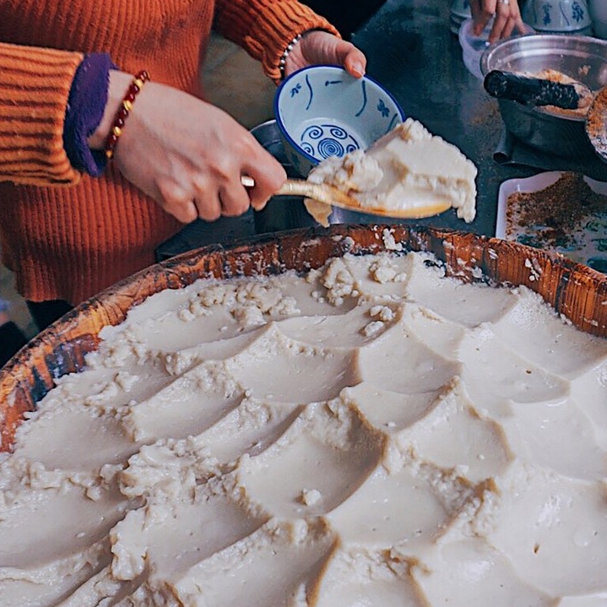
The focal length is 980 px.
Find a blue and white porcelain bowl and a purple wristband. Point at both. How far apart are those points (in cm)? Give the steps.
Blue and white porcelain bowl: at (332, 113), depth: about 85.2 cm
Purple wristband: at (86, 111), depth: about 63.2 cm
Offset in the image plane: about 13.8 cm
Depth offset = 85.2 - 63.2 = 22.0 cm
Straight-line distance = sqrt(offset in the image plane^2 + depth offset^2) = sqrt(13.8^2 + 22.0^2) = 26.0 cm
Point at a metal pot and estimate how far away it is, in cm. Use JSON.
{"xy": [564, 61], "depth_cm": 120.0}
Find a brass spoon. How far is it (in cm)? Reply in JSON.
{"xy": [351, 199], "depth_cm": 72.0}
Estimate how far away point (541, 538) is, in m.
0.573
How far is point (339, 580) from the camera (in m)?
0.538
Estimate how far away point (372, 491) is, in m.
0.578
